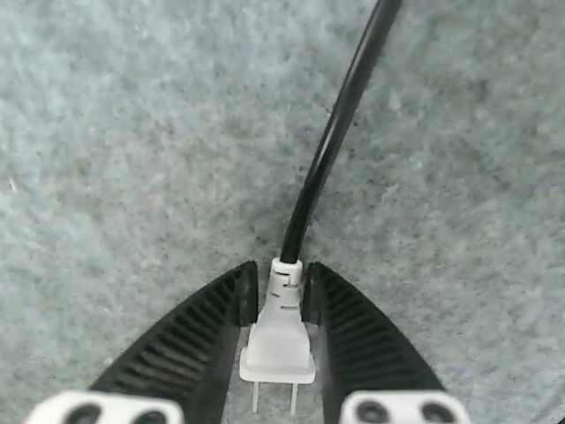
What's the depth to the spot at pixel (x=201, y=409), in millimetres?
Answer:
about 79 mm
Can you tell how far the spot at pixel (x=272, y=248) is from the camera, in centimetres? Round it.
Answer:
about 12 cm
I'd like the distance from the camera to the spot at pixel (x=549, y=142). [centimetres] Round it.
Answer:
about 11 cm
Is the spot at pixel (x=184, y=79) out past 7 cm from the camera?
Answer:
yes
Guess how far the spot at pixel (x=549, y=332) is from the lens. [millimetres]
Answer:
about 137 mm
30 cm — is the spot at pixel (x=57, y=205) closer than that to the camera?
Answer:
yes
